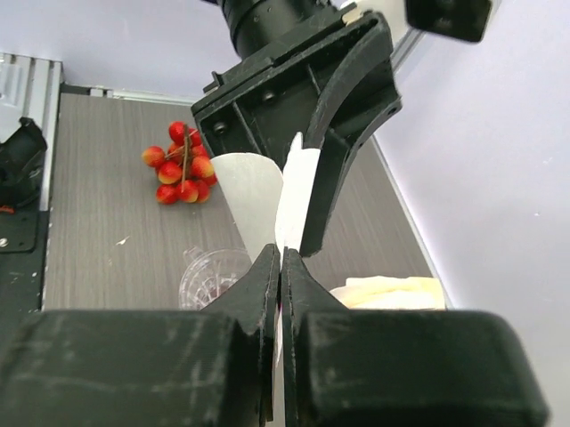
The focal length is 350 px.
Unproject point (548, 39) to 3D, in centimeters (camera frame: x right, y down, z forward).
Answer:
(43.1, -28.6, 56.9)

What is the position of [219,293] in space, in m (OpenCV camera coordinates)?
(-0.076, 0.091, 0.398)

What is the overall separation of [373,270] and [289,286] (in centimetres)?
62.7

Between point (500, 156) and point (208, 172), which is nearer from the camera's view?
point (208, 172)

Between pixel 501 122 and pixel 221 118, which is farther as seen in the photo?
pixel 501 122

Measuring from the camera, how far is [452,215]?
0.734 meters

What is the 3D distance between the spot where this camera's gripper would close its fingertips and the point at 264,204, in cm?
3.5

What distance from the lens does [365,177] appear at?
83.2cm

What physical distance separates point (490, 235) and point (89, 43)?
0.854 metres

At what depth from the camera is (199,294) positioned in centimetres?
36.8

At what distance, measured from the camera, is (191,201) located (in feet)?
1.927

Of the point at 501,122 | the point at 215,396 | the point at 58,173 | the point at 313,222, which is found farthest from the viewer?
the point at 501,122

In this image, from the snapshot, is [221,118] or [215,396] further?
[221,118]

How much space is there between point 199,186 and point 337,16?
471 mm

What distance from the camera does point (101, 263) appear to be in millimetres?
516

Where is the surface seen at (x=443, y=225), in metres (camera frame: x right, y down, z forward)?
(0.342, 0.027, 0.758)

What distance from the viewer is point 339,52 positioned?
15.9cm

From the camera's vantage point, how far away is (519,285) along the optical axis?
2.013 ft

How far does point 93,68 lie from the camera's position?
0.713 meters

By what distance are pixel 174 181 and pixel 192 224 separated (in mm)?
81

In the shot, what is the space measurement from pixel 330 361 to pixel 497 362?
0.050ft

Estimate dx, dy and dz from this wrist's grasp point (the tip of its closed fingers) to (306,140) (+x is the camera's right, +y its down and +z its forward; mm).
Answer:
(12, -52, 14)

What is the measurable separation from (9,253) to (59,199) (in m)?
0.105

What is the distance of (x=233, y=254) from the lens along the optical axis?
0.378m

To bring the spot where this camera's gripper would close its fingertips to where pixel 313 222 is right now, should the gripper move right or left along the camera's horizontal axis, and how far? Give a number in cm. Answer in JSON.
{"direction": "right", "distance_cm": 2.0}

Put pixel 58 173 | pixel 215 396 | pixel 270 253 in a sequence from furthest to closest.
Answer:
1. pixel 58 173
2. pixel 270 253
3. pixel 215 396

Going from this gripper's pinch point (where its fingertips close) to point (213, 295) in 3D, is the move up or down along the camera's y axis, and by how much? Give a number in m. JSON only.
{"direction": "down", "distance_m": 0.076}
